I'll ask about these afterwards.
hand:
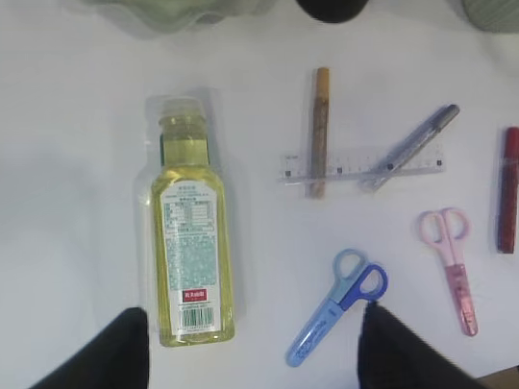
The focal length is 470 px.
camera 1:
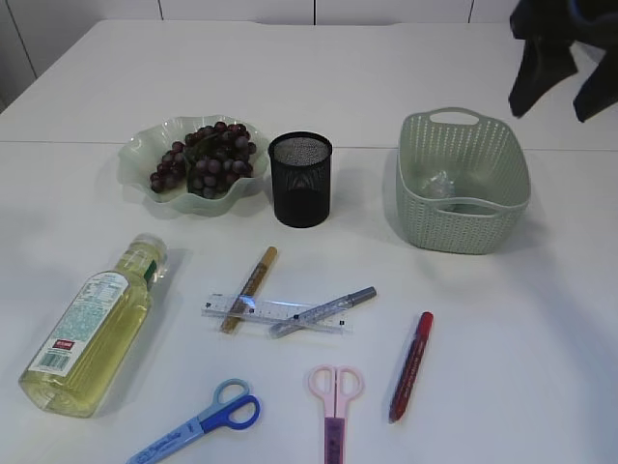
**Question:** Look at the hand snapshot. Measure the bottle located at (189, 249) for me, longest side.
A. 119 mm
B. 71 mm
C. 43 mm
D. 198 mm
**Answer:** D

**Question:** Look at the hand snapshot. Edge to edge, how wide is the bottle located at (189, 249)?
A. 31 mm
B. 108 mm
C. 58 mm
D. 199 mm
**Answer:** C

